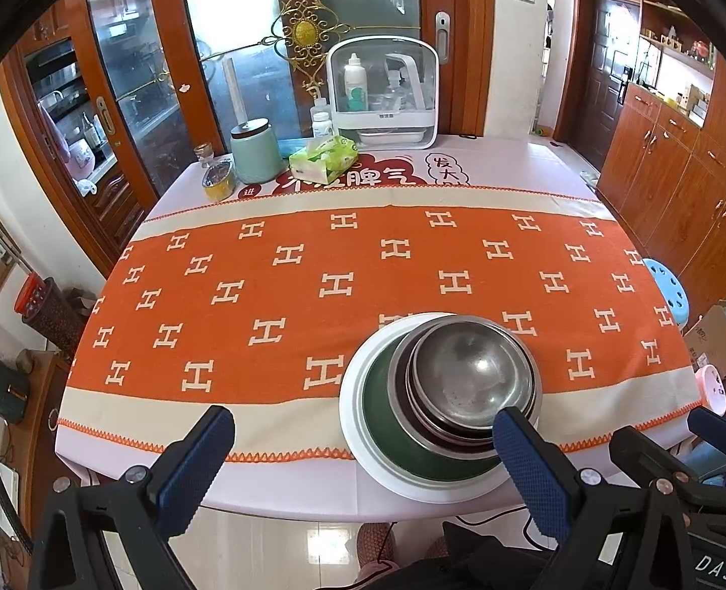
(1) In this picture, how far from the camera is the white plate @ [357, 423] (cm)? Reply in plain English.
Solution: It's 30.5 cm away.
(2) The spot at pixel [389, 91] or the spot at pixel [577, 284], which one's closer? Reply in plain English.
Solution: The spot at pixel [577, 284] is closer to the camera.
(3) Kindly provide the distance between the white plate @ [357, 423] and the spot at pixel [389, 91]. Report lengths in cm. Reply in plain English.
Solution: The distance is about 70.9 cm.
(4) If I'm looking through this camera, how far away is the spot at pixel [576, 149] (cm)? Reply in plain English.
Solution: Depth: 252.8 cm.
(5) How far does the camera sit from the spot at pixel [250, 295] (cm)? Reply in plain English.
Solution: Depth: 44.8 cm.
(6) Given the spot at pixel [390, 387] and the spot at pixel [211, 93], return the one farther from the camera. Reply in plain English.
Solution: The spot at pixel [211, 93] lies farther out.
